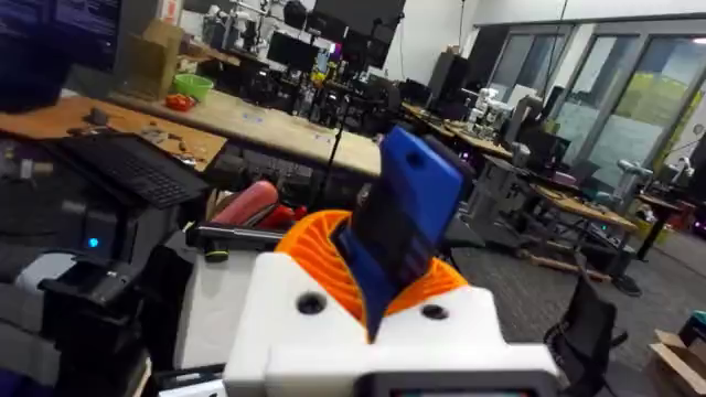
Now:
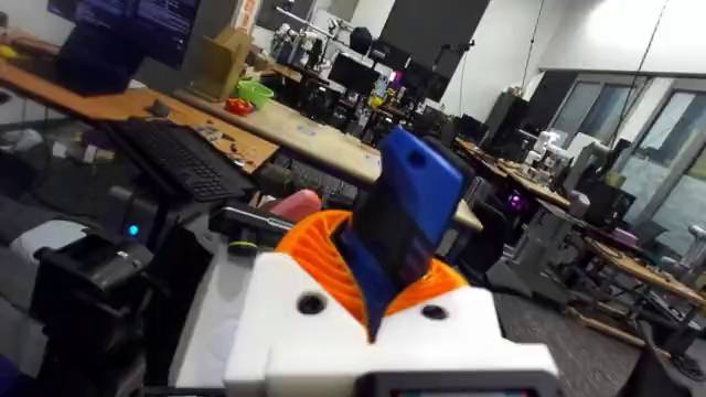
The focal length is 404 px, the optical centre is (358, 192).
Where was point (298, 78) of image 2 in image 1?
[236, 63]
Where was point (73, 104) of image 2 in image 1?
[4, 124]
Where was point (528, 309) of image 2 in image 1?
[486, 258]
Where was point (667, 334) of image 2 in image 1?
[608, 260]
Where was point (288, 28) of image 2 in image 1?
[217, 9]
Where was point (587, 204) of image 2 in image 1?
[528, 153]
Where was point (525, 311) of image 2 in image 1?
[483, 260]
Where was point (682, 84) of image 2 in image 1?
[603, 28]
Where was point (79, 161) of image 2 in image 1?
[16, 179]
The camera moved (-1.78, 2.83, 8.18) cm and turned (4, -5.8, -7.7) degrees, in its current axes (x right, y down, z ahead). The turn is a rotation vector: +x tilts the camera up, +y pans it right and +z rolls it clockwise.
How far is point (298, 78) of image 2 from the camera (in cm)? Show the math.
Same point in image 1: (236, 63)
Lens distortion: small
With the camera's turn undone = (236, 63) rotated by (-4, 5.8, 7.7) degrees = (297, 84)
Parallax in y = 84 − 78 = 6 px, too small to triangulate
Depth by eye ≈ 396.6 cm
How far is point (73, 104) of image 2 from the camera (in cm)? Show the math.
Same point in image 1: (4, 124)
Lens distortion: small
With the camera's turn undone = (4, 124) rotated by (-4, 5.8, 7.7) degrees = (83, 117)
Parallax in y = 117 − 104 = 13 px
Pixels from centre = 117 − 192 = -75 px
Depth = (focal length × move down − pixels from centre × move ahead) ÷ parallax = (404 × 2.83 − (-75) × 8.18) ÷ 13 = (1143.32 − (-613.5)) ÷ 13 = 1756.82 ÷ 13 = 135.1 cm
